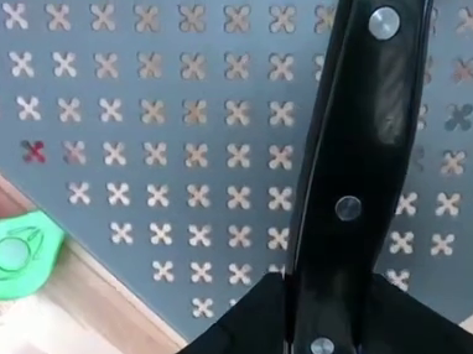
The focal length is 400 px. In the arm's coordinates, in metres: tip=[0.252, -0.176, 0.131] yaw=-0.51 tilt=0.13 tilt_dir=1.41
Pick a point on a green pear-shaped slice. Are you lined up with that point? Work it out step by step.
Green pear-shaped slice: at (10, 249)
Where the gripper would land: (324, 288)
Gap right in the picture ≈ -0.186 m
Gap up in the picture ≈ -0.031 m, ignoring height (the point only appears above the landing spot because of the viewpoint)
Picture right, in the arm's axes = (cos(yaw), sin(yaw)) = (cos(-0.51), sin(-0.51)) = (0.873, -0.488)
Picture up, in the arm's axes = (-sin(yaw), cos(yaw)) = (0.488, 0.873)
Move = gap right · picture right + gap up · picture up = -0.186 · (0.873, -0.488) + (-0.031) · (0.488, 0.873) = (-0.178, 0.064) m
Goal = tip + move = (0.252, -0.176) + (-0.178, 0.064) = (0.074, -0.112) m
Distance to move = √((-0.178)² + 0.064²) = 0.189 m
Lined up (within 0.02 m)? 0.189 ≥ 0.02, so no
